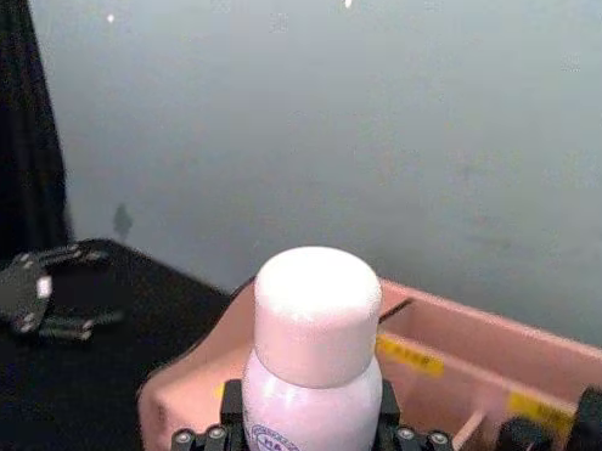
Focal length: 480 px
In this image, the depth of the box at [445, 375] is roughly 31 cm.
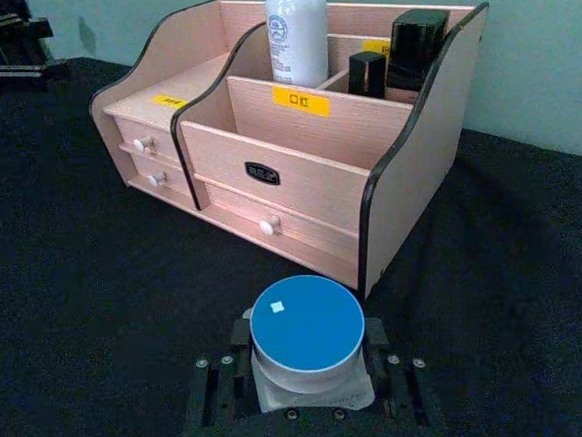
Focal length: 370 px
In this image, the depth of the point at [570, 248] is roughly 26 cm.
